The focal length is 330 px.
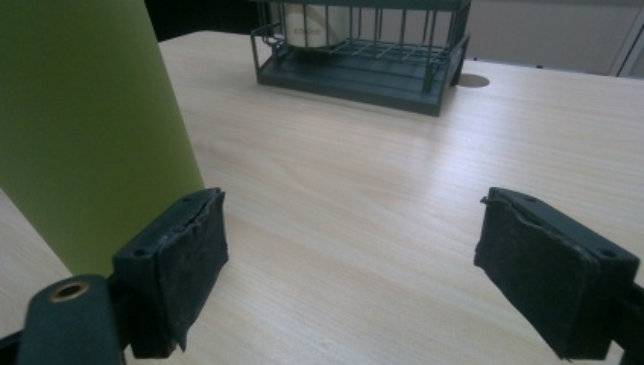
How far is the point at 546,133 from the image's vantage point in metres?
0.295

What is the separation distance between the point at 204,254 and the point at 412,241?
0.144m

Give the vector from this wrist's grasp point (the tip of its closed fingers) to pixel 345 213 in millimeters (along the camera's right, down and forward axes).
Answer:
(7, 14, 106)

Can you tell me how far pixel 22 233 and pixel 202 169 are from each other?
4.73 inches

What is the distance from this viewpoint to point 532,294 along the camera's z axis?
0.252 ft

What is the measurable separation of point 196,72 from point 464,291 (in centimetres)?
44.0

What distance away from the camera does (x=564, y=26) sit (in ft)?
4.110

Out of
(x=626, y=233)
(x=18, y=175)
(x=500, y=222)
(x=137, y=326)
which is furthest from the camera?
(x=626, y=233)

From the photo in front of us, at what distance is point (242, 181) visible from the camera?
0.251 meters

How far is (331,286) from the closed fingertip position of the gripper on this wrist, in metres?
0.078

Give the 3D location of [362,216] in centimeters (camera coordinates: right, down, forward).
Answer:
(2.6, 2.2, 21.5)

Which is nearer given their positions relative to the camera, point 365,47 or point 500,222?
point 500,222

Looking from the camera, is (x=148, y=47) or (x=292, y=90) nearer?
(x=148, y=47)

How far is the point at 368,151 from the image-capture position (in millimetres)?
279

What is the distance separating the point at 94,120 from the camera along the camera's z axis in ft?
0.359

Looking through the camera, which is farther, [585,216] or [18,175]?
[585,216]

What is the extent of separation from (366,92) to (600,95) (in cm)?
25.9

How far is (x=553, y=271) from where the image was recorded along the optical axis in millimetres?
70

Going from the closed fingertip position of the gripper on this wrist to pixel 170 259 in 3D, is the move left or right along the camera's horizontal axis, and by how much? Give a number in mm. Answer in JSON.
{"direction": "left", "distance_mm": 39}

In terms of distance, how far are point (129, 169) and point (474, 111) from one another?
318 mm

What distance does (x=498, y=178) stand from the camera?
9.59 inches

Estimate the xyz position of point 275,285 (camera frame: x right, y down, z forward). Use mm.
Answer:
(-24, 55, 176)

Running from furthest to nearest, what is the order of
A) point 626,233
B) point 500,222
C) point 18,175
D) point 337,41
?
point 337,41 > point 626,233 > point 18,175 > point 500,222

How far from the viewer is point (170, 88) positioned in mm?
139

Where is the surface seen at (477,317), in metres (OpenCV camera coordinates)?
(0.075, 0.064, 0.157)

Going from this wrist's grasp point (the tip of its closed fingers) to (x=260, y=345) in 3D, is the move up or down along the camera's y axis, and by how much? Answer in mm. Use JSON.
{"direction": "down", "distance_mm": 68}

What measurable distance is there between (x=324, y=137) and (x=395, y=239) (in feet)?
0.439
